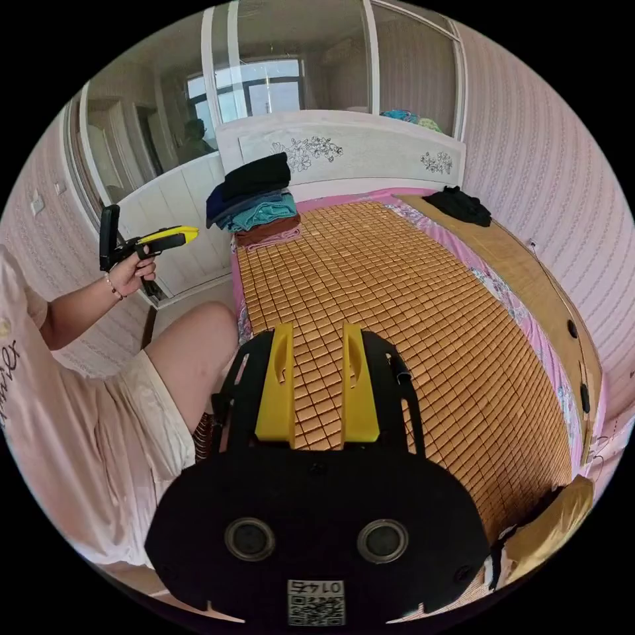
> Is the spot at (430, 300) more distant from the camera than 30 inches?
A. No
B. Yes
A
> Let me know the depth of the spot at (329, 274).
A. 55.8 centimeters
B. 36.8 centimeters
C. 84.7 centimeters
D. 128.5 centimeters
A
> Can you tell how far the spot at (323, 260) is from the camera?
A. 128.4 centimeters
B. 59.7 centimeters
B
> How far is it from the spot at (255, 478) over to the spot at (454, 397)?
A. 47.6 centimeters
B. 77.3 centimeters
A
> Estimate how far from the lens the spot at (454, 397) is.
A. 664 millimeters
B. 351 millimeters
B
